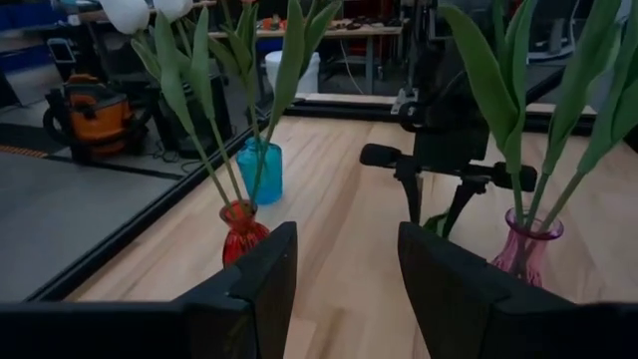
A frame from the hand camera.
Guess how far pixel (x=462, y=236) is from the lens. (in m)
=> ~0.42 m
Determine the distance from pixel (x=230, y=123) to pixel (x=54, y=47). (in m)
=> ~2.04 m
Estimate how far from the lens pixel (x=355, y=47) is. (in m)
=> ~3.27 m
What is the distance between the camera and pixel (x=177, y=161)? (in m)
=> ~2.43 m
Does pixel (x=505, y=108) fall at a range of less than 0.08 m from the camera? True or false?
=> False
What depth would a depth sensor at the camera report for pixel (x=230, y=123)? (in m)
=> ~2.98 m
